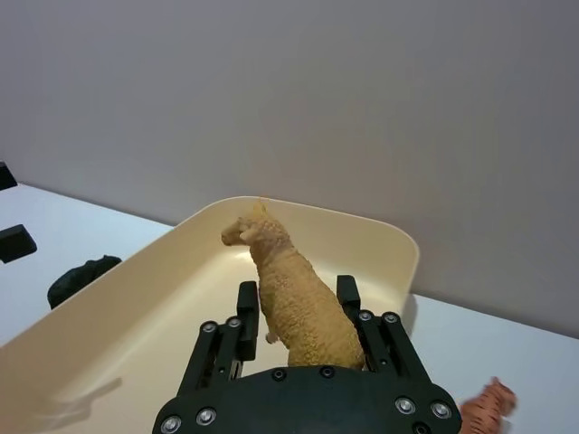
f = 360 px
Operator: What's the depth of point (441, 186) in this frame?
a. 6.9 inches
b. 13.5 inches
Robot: b
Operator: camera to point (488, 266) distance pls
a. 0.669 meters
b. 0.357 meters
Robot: b
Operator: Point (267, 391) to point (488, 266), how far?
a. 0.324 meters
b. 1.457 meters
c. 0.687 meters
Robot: a
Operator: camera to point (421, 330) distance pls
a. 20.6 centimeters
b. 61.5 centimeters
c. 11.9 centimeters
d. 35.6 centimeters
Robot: d
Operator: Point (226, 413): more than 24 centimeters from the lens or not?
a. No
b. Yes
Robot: a
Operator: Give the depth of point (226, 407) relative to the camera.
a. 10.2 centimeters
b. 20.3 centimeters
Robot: a
